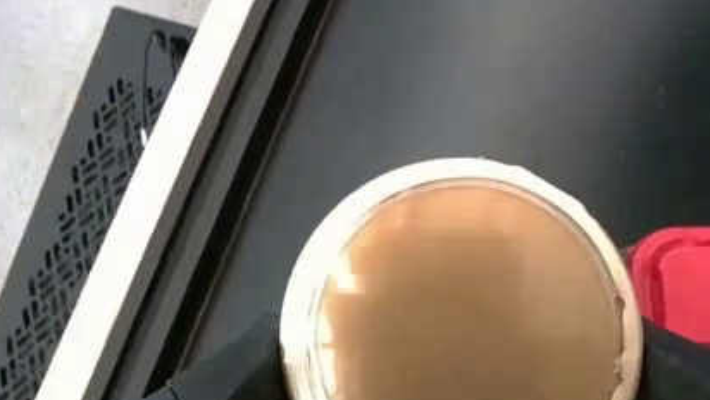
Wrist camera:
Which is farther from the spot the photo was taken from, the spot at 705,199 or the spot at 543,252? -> The spot at 705,199.
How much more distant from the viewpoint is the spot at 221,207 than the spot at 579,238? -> 13.1 centimetres.
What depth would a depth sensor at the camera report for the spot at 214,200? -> 21.8 centimetres.
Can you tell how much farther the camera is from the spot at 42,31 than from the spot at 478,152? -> 96.8 centimetres.
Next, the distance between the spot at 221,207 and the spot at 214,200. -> 0.4 centimetres.
